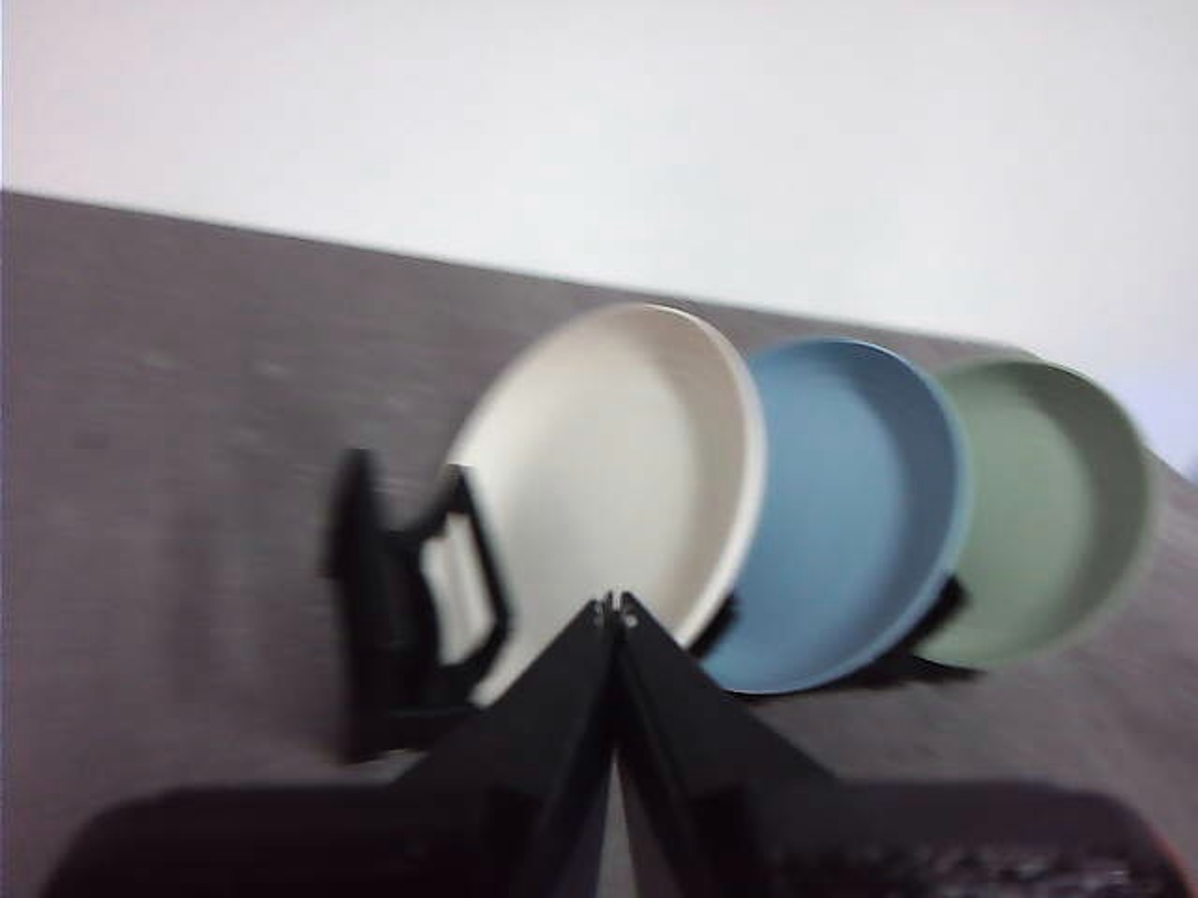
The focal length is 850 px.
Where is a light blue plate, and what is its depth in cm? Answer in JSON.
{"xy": [854, 550], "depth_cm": 43.4}
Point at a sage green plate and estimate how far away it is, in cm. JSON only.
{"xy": [1058, 532], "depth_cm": 51.1}
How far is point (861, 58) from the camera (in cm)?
77.2
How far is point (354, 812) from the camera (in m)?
0.055
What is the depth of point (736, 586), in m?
0.471
